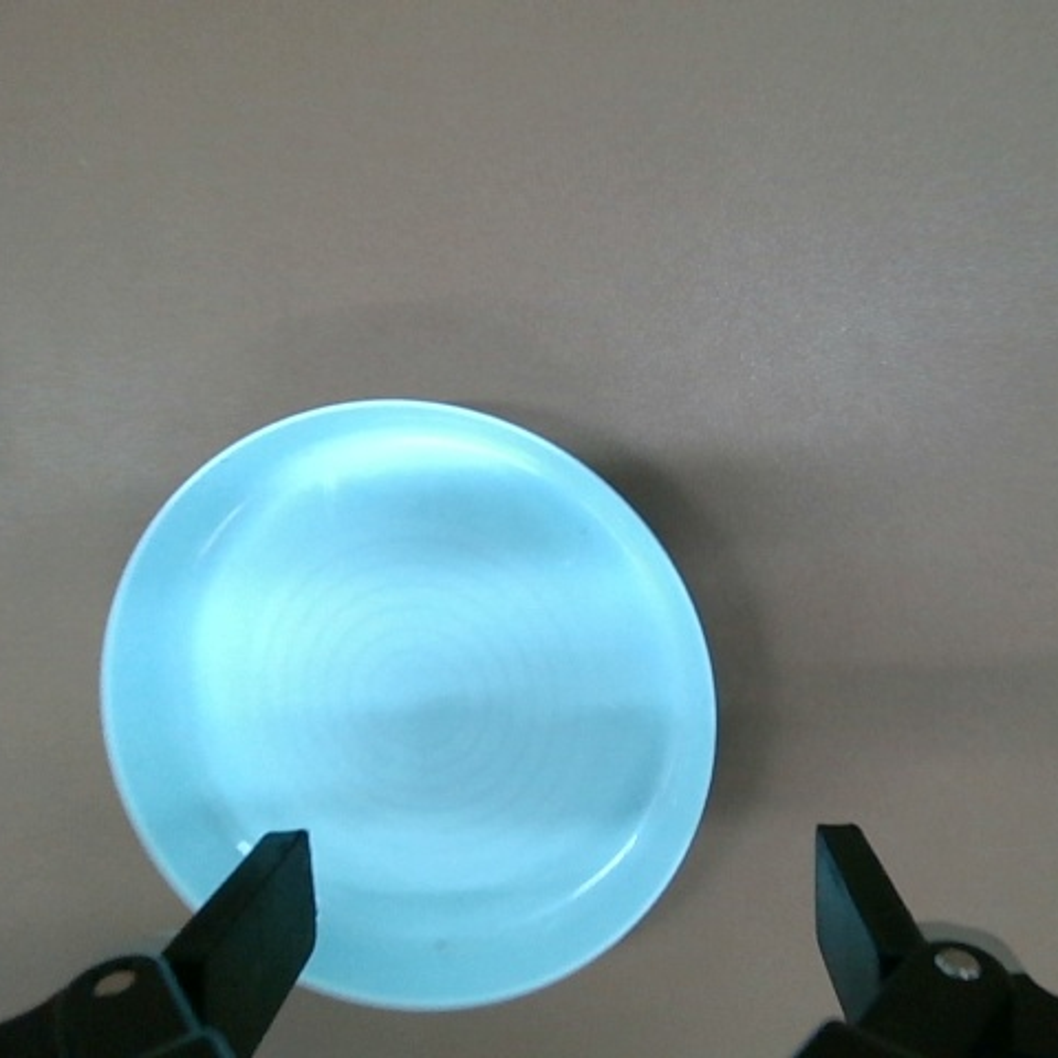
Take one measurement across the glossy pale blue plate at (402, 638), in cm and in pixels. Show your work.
True size ≈ 19.1 cm
Opposite edges: (153, 524), (669, 878)
Size in pixels = √((669 − 153)² + (878 − 524)²) = 626 px
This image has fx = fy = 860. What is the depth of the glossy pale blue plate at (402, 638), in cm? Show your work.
Depth = focal length × true size / size in pixels = 860 × 19.1 / 626 = 26.2 cm
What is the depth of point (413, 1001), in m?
0.261
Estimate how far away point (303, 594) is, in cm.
27.4
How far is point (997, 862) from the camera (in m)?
0.270
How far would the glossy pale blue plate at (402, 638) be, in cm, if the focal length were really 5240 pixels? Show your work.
Depth = focal length × true size / size in pixels = 5240 × 19.1 / 626 = 159.9 cm
